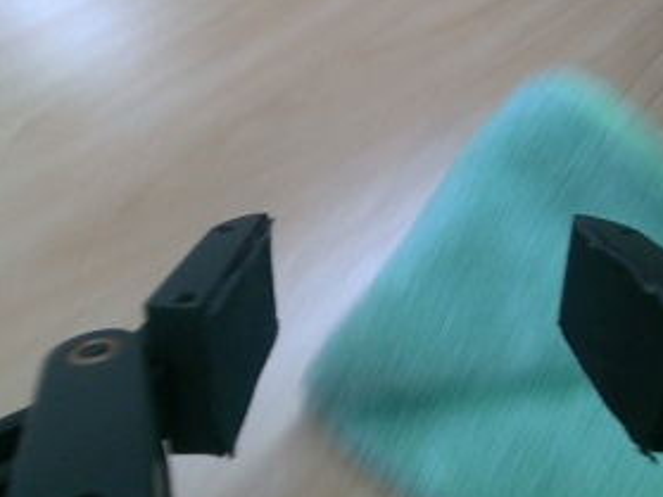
> Estimate how far from the lens point (234,17) is. Use mm. Just the number.
245
> Estimate how far from the lens point (203,53) is. Use mm. Just the number.
235
> Estimate how far from the lens point (469,48) is. Use mm. Just the number.
240
> Estimate how far from the lens point (602,262) is. Use mm. Just the number.
90
> Estimate how far from the lens point (333,29) is. Use mm. Just the number.
243
> Estimate how far from the lens point (58,272) is. Use mm. Just the number.
186
> From the camera, how far is point (5,77)? Use mm. Just the number.
225
> Estimate the real-world distance between point (5,77) and point (234,17). Use mm. Just the number.
97
